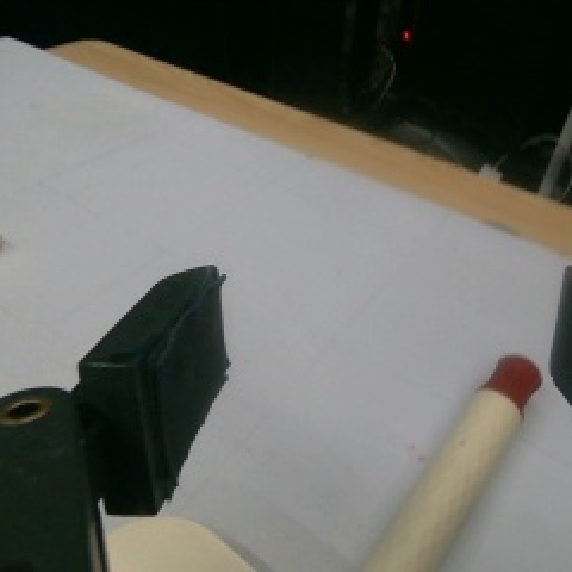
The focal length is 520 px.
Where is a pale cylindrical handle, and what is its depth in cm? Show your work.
Location: (415, 542)
Edges: (423, 474), (471, 505)
Size in pixels = √((471 − 423)² + (505 − 474)²) = 57 px
Physical size ≈ 2.0 cm
Depth = focal length × physical size / size in pixels = 520 × 2.0 / 57 = 18.2 cm
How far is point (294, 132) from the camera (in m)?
0.47
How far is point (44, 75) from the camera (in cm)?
47.5
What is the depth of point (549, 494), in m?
0.21
